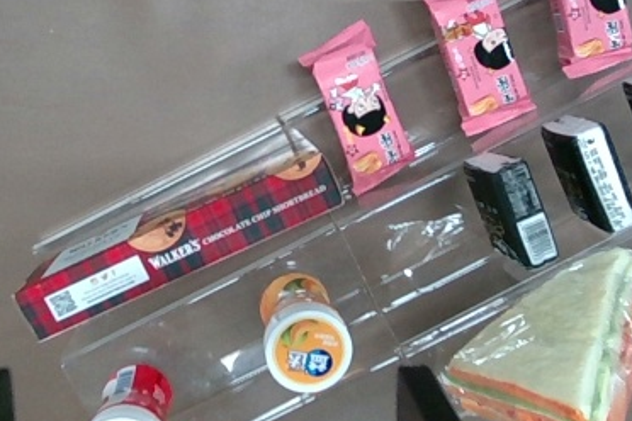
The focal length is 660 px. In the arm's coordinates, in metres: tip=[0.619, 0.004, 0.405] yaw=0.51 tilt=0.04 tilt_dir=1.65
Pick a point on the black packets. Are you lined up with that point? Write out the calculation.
Black packets: at (590, 170)
Spot straight below the gripper: (233, 179)
Error right in the image ≈ 0.239 m
Error up in the image ≈ 0.010 m
Image right, in the arm's axes = (cos(yaw), sin(yaw)) = (cos(0.51), sin(0.51)) = (0.873, 0.488)
Image up, in the arm's axes = (-sin(yaw), cos(yaw)) = (-0.488, 0.873)
Move = error right × image right + error up × image up = 0.239 × (0.873, 0.488) + 0.010 × (-0.488, 0.873) = (0.204, 0.125) m
Target = tip + move = (0.619, 0.004) + (0.204, 0.125) = (0.823, 0.129) m
Length of the move = √(0.204² + 0.125²) = 0.239 m
Lined up (within 0.02 m)? 0.239 ≥ 0.02, so no
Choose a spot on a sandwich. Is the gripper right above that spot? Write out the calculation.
Sandwich: at (561, 357)
Spot straight below the gripper: (233, 179)
Error right in the image ≈ 0.181 m
Error up in the image ≈ -0.083 m
Image right, in the arm's axes = (cos(yaw), sin(yaw)) = (cos(0.51), sin(0.51)) = (0.873, 0.488)
Image up, in the arm's axes = (-sin(yaw), cos(yaw)) = (-0.488, 0.873)
Move = error right × image right + error up × image up = 0.181 × (0.873, 0.488) + (-0.083) × (-0.488, 0.873) = (0.199, 0.016) m
Target = tip + move = (0.619, 0.004) + (0.199, 0.016) = (0.818, 0.020) m
Length of the move = √(0.199² + 0.016²) = 0.200 m
Lined up (within 0.02 m)? 0.200 ≥ 0.02, so no
